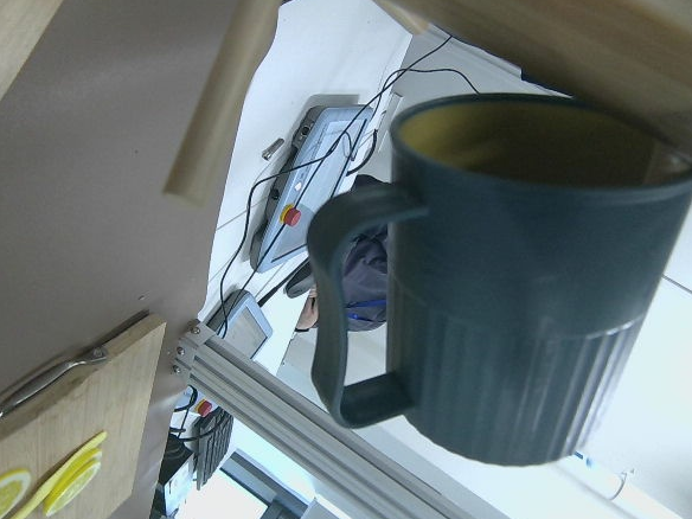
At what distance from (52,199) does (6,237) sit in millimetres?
31

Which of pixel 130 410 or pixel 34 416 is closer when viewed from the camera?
pixel 34 416

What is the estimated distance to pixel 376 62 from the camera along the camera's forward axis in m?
0.940

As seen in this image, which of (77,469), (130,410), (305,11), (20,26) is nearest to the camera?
(20,26)

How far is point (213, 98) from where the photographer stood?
0.404 feet

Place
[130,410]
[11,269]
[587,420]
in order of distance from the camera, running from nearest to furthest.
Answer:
1. [587,420]
2. [11,269]
3. [130,410]

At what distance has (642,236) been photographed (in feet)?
0.415

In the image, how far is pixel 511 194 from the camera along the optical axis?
0.400 ft

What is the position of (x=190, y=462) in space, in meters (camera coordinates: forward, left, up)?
(1.124, 0.318, -0.415)

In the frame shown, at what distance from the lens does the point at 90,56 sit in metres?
0.269

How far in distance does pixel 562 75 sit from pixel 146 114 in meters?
0.268

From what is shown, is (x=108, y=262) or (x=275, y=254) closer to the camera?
(x=108, y=262)

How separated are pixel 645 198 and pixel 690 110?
20mm

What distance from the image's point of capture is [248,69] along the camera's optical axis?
0.422 ft

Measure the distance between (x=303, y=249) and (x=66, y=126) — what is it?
0.775 meters

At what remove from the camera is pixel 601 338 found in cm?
14.2

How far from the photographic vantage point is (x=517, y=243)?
0.128 meters

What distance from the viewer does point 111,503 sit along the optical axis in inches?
24.89

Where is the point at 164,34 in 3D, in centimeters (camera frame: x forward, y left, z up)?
(30.6, 10.2, 12.6)

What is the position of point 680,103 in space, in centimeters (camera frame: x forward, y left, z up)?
(11.7, -7.1, 3.3)

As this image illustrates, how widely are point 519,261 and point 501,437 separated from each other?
0.201 ft

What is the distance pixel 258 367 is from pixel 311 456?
10.1 centimetres

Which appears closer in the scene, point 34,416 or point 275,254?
point 34,416
